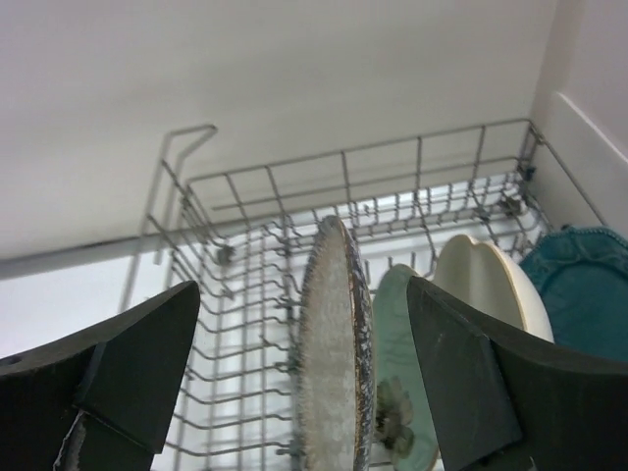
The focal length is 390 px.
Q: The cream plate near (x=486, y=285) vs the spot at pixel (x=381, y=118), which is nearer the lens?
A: the cream plate near (x=486, y=285)
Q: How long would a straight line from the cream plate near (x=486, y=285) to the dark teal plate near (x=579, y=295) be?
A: 115 mm
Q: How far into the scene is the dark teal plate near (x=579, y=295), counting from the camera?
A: 388 mm
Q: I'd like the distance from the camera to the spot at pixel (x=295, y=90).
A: 560 mm
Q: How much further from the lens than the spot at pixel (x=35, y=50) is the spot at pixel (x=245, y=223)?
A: 244 mm
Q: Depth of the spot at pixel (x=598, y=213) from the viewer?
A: 525 mm
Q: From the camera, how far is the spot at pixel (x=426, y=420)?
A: 347 mm
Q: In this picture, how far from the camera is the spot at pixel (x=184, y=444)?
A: 492 mm
